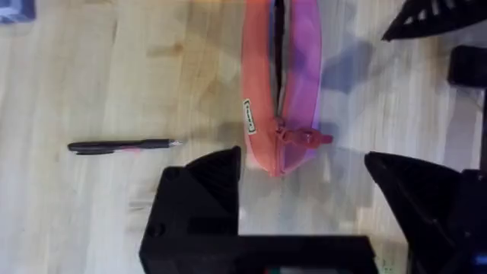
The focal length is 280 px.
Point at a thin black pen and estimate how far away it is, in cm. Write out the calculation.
Position in the image: (122, 144)
Edges: (68, 149), (178, 144)
Size in the image = √((178 − 68)² + (149 − 144)²) = 110 px
Actual size ≈ 13.6 cm
Distance = focal length × actual size ÷ size in the image = 280 × 13.6 ÷ 110 = 34.6 cm
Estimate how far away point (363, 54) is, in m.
0.333
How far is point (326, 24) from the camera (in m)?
0.338
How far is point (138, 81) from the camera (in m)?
0.348
